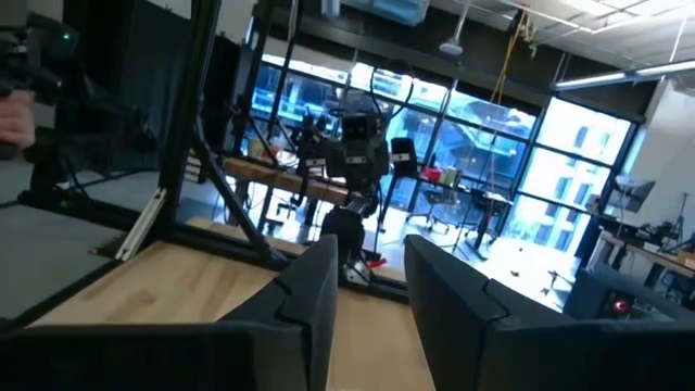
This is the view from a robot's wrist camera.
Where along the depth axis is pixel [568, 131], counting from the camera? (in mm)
4465
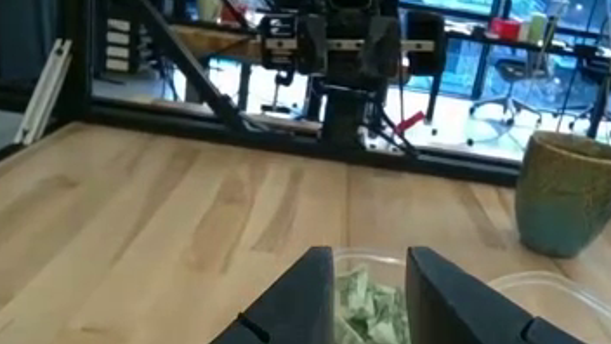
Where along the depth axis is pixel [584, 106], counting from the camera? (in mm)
4226
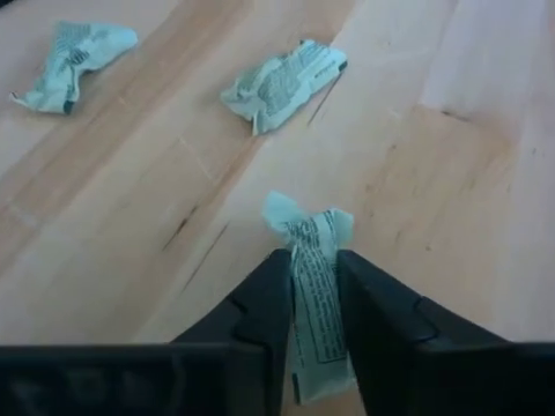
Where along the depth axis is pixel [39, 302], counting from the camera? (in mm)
107
